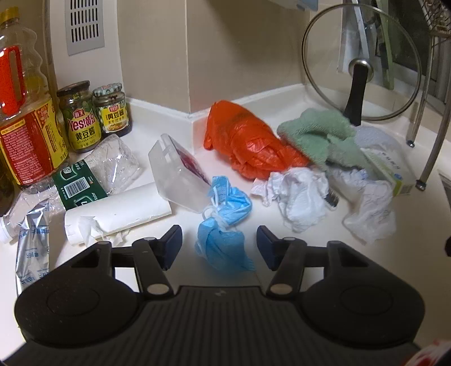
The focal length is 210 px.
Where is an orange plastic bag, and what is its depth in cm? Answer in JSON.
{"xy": [245, 141], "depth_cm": 21.7}
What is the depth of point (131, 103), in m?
0.38
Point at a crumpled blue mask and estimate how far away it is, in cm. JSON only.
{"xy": [223, 222], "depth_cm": 16.9}
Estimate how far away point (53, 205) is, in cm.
21.5
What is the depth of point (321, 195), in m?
0.20
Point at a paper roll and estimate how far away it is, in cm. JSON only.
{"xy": [121, 214], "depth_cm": 18.3}
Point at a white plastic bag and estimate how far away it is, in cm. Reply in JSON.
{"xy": [369, 211], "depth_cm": 17.5}
